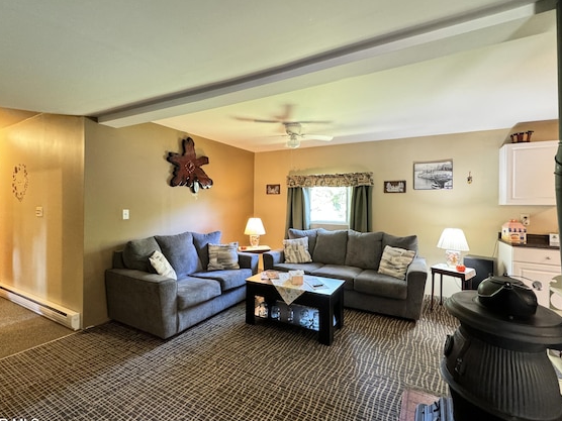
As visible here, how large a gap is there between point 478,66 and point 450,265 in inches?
97.6

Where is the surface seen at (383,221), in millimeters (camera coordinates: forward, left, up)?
(4371, -1750, -181)

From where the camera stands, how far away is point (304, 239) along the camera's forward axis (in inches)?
169

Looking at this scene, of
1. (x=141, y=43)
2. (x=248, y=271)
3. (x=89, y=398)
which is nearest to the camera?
(x=141, y=43)

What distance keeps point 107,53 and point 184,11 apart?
71 cm

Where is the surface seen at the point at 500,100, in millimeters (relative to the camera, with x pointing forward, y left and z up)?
(2565, -2270, 1139)

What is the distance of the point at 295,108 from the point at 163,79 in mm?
1399

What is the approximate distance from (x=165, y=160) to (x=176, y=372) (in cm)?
272

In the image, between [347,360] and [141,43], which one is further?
[347,360]

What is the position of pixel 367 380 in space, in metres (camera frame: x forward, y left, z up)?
(2.08, -0.69, -1.34)

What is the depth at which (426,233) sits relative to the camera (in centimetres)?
404

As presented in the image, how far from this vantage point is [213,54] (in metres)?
1.70

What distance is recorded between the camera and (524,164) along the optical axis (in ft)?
10.1

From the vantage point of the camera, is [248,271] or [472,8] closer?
[472,8]

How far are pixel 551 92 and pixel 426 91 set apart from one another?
119 centimetres

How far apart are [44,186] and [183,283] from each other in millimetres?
2120

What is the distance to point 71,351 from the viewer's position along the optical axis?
2.56m

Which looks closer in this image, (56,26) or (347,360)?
(56,26)

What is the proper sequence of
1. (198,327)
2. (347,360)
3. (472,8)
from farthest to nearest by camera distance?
1. (198,327)
2. (347,360)
3. (472,8)

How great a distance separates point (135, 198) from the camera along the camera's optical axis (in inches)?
136

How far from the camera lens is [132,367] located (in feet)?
7.56

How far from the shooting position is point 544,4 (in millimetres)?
1152

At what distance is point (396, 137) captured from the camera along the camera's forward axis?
4.16 metres
